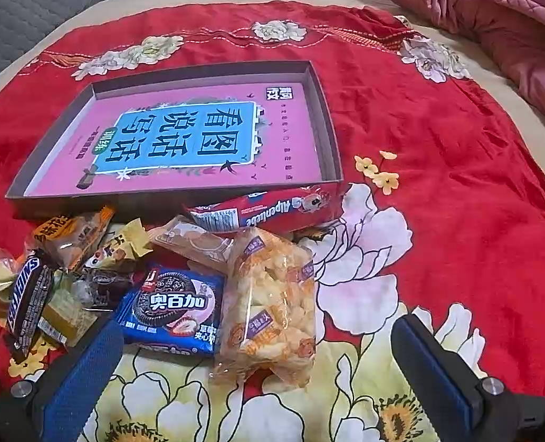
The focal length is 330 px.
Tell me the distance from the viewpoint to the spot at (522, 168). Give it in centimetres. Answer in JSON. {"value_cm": 28.7}
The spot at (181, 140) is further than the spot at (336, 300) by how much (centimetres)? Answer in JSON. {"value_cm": 10.7}
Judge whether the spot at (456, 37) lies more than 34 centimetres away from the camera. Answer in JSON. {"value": true}
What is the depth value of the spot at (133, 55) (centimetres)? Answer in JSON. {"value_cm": 46.4}
